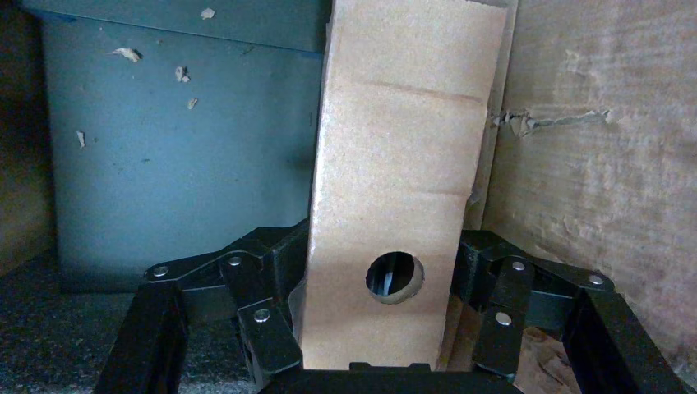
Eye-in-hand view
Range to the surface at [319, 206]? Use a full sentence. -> Looking through the camera, the surface at [319, 206] is about 4.7 inches away.
